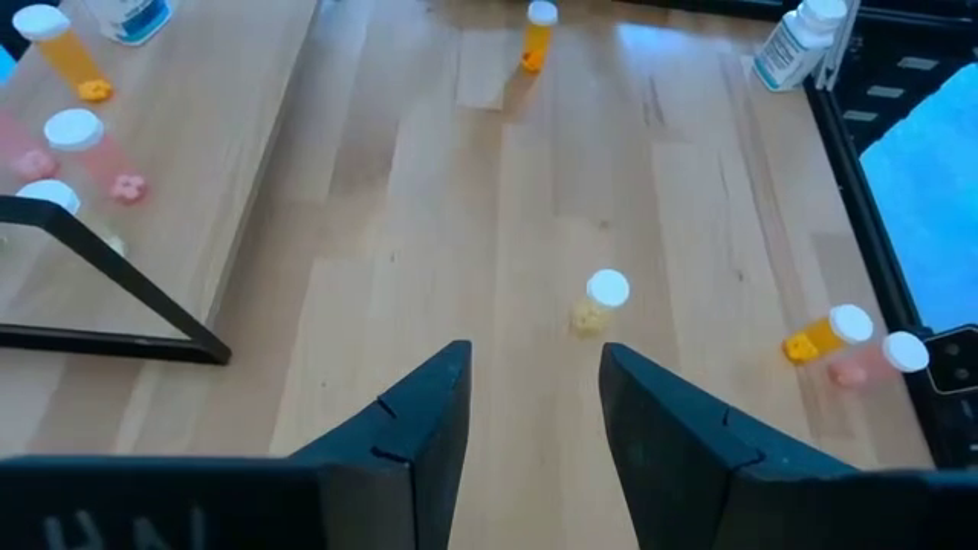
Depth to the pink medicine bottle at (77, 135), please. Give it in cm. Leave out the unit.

27.8

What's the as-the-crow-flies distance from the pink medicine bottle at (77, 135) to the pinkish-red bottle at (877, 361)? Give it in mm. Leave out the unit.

534

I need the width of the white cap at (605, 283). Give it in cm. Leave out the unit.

2.6

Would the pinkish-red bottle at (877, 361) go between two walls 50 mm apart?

Yep.

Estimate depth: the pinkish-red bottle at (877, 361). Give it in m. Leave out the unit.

0.349

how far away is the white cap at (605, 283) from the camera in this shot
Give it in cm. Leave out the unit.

33.1

